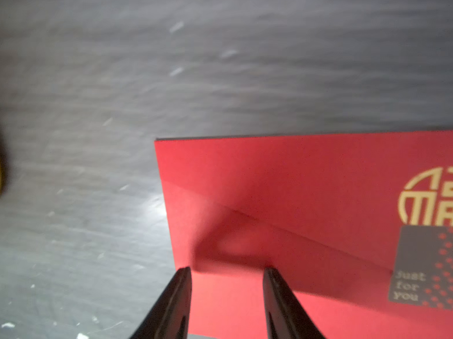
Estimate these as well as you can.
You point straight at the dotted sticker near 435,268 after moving 7.7 cm to the right and 2.2 cm up.
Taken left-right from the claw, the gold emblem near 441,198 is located 7.2 cm to the right.
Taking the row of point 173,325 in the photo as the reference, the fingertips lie above it.
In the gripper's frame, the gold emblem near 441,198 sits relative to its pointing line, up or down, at 4.8 cm up.
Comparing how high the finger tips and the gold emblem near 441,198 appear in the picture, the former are lower.
